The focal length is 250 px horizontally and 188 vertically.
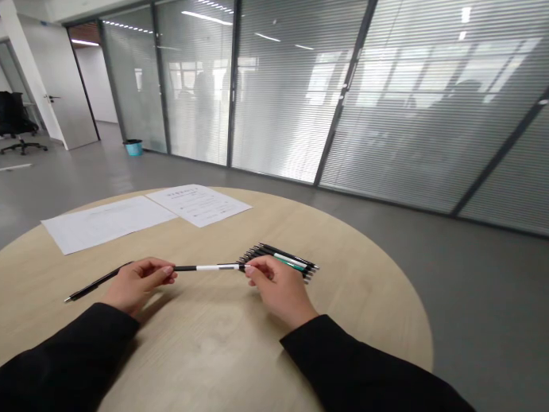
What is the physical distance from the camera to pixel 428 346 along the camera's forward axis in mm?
438

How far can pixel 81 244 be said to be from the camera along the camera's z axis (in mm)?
494

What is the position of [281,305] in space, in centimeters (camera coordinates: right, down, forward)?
(0.7, 18.5, 37.1)

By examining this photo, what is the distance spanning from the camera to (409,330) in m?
0.458

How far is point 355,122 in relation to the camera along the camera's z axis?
4515 millimetres

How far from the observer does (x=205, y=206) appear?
75.0 cm

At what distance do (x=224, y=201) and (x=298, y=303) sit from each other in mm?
511

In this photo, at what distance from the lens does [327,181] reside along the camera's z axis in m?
2.854

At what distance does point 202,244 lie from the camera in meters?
0.575

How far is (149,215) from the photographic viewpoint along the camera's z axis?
0.653 m

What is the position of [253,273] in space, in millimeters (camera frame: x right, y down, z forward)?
(-35, 143, 410)

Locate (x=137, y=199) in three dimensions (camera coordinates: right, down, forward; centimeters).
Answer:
(-43.6, -2.6, 74.0)

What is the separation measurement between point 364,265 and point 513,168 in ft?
7.395

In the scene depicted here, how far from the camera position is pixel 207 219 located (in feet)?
2.227
